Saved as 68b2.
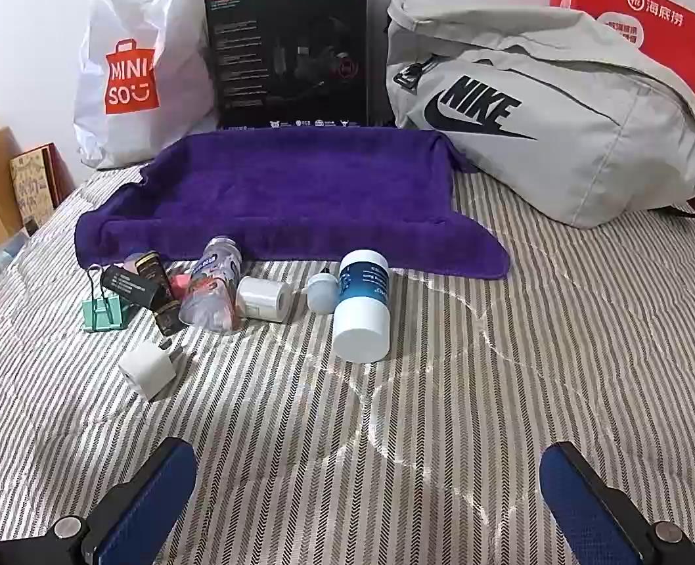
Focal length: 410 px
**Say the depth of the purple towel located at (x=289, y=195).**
approx. 16.1 in

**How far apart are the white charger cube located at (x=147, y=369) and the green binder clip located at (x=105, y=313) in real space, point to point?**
approx. 3.8 in

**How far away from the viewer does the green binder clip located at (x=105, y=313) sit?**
approx. 11.4 in

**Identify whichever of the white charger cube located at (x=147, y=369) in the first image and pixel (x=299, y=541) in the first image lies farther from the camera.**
the white charger cube located at (x=147, y=369) in the first image

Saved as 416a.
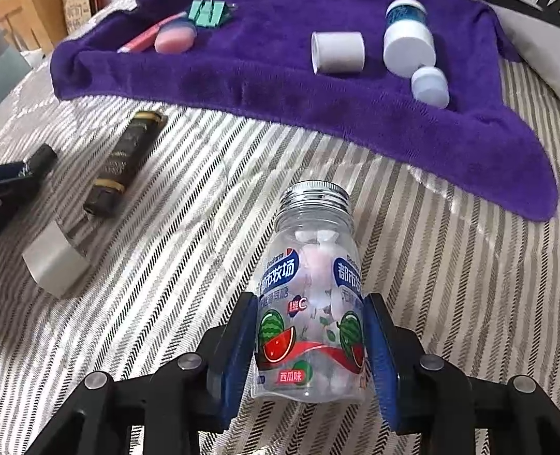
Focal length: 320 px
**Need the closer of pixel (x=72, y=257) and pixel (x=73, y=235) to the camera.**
pixel (x=72, y=257)

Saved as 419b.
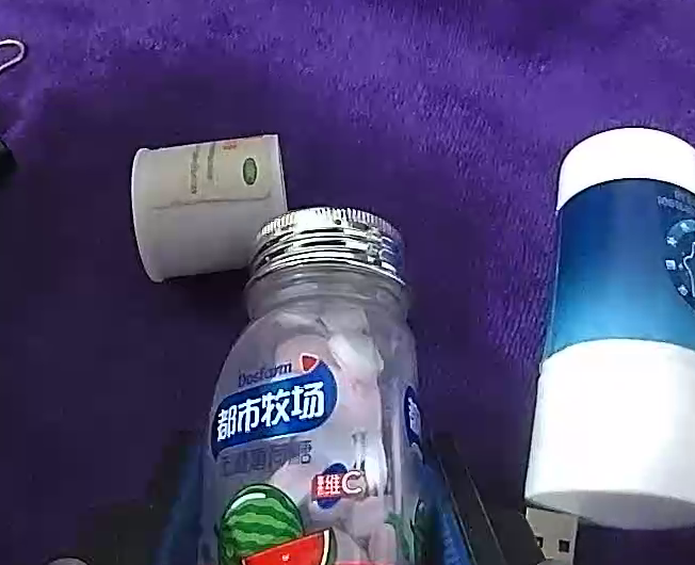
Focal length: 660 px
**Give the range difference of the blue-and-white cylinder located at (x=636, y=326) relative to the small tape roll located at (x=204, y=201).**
approx. -0.9 in

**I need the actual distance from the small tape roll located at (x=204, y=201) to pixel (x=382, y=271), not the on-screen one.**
approx. 1.5 in

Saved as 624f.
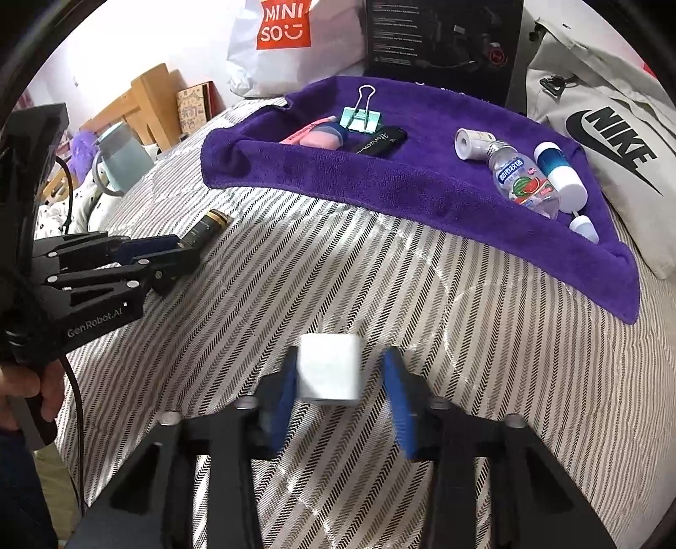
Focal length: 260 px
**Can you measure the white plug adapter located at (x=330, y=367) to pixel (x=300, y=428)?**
approx. 1.5 in

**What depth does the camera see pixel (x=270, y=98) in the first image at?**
approx. 19.9 in

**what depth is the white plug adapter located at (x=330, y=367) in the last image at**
approx. 4.1 in

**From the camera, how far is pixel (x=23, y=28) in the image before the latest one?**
approx. 7.8 in

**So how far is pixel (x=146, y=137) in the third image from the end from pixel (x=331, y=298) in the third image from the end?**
approx. 6.2 in

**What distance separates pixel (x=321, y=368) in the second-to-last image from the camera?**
approx. 3.9 in

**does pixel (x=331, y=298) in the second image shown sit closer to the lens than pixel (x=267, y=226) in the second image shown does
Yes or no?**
yes

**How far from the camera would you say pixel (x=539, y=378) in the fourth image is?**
approx. 4.3 in

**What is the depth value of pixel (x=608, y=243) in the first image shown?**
approx. 13.5 in

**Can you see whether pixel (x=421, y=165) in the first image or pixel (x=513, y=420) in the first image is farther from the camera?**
pixel (x=421, y=165) in the first image

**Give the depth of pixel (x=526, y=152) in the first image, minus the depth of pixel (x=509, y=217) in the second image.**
8.3 in

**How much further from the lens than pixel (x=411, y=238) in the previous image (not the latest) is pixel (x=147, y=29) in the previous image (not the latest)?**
approx. 1.5 in

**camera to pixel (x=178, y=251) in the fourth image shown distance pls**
approx. 5.8 in

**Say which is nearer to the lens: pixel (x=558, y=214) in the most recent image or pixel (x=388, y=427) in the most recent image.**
pixel (x=388, y=427) in the most recent image

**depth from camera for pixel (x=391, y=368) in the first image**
approx. 9.9 in

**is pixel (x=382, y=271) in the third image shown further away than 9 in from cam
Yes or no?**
no

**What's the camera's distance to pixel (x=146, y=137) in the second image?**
approx. 7.3 in

